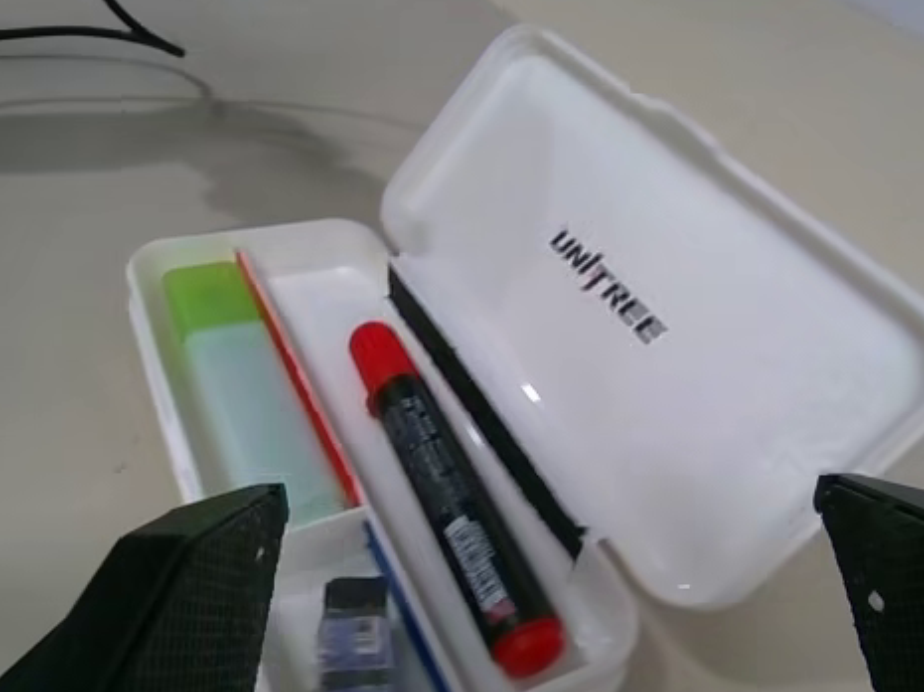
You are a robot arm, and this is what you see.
For my lab report, what is the width of the red marker at <513, 617>? Round it.
=> 2 cm
How far is the red marker at <513, 617> from me, looking through this camera? Round it.
=> 18 cm
